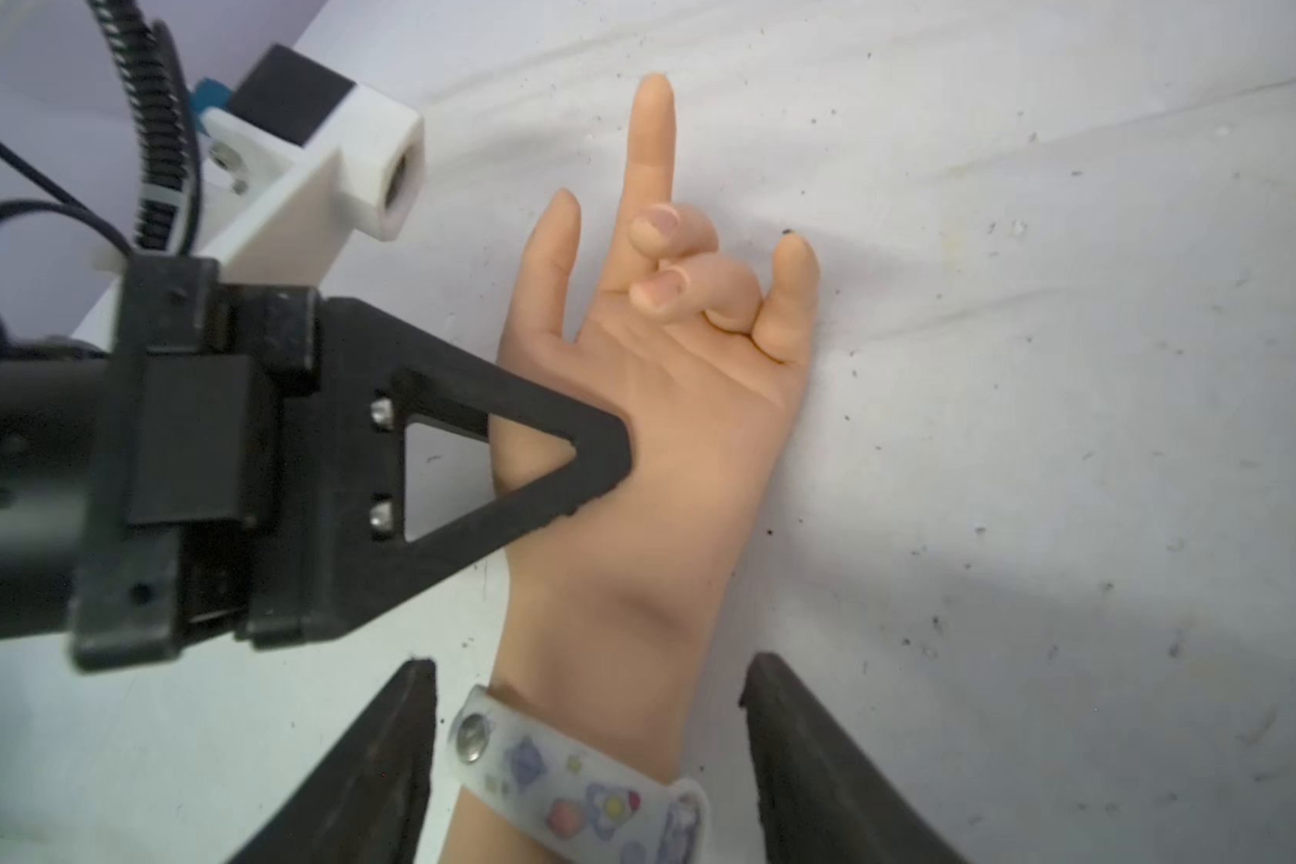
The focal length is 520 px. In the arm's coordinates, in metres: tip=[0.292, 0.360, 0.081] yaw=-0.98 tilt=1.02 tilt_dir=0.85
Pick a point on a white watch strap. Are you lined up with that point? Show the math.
White watch strap: pixel (576, 791)
Spot straight below the gripper: (629, 690)
Error right in the image ≈ -0.010 m
Error up in the image ≈ -0.017 m
Image right, in the arm's axes = (cos(yaw), sin(yaw)) = (cos(-0.98), sin(-0.98)) = (0.557, -0.830)
Image up, in the arm's axes = (-sin(yaw), cos(yaw)) = (0.830, 0.557)
Move = error right × image right + error up × image up = -0.010 × (0.557, -0.830) + (-0.017) × (0.830, 0.557) = (-0.020, -0.001) m
Goal = tip + move = (0.292, 0.360) + (-0.020, -0.001) = (0.272, 0.359) m
Length of the move = √((-0.020)² + (-0.001)²) = 0.02002 m
Lined up (within 0.02 m)? 0.02002 ≥ 0.02, so no
